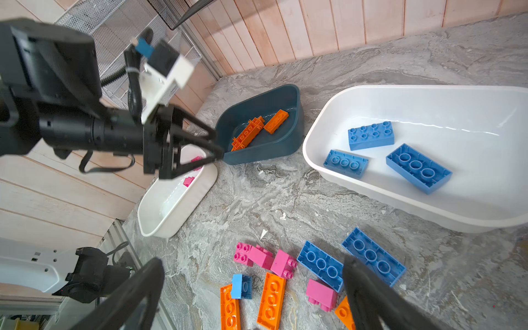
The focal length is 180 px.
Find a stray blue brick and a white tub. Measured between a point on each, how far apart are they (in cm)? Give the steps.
Stray blue brick: pixel (424, 173), depth ≈ 24.9 cm
White tub: pixel (464, 125), depth ≈ 25.3 cm
Difference across the image ≈ 8.6 cm
Depth difference = 25.3 − 24.9 = 0.4 cm
Distance = √(difference across the image² + depth difference²) = √(8.6² + 0.4²) = 8.6 cm
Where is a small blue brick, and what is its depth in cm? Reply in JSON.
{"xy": [347, 164], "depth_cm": 31.2}
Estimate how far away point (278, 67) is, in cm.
62.5
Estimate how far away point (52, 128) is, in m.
0.203
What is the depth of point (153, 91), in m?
0.220
